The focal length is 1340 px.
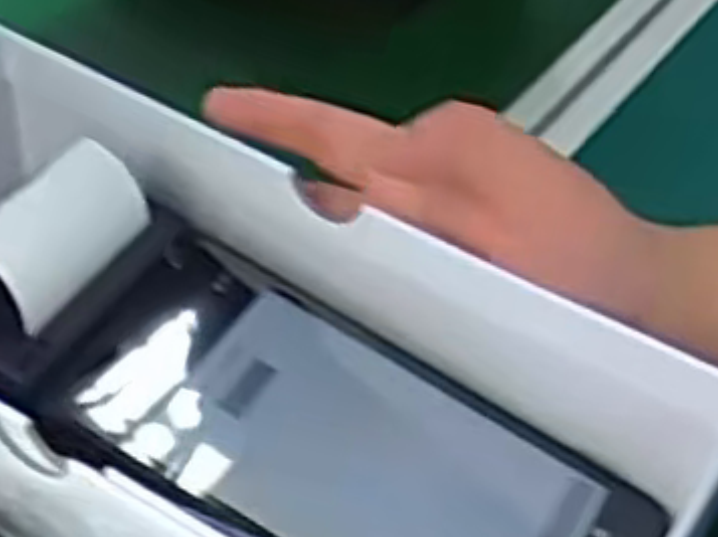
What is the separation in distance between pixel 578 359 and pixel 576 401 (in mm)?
17

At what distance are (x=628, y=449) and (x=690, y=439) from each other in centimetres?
2.1

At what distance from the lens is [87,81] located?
0.415 metres

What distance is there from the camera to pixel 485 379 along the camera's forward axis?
395 millimetres

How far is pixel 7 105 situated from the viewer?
446 mm

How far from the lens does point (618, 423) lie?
377 mm

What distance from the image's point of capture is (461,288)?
1.236 ft

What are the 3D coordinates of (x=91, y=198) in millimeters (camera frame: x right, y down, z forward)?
(-79, -21, 399)

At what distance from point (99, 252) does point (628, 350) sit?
0.162m

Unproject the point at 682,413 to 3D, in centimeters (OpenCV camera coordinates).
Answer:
(8.8, 3.9, 36.2)

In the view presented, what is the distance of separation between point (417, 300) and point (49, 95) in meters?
0.138

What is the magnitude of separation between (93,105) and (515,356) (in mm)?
152

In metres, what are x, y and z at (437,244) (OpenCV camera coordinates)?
(0.022, -0.007, 0.371)

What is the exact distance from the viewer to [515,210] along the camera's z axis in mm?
360

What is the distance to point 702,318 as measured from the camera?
0.377m

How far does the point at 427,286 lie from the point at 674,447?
0.082 m

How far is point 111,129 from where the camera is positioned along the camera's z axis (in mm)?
420

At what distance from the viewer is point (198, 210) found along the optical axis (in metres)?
0.420
